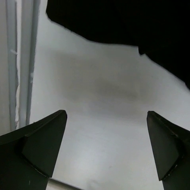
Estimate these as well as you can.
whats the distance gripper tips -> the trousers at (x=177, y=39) roughly 90 mm
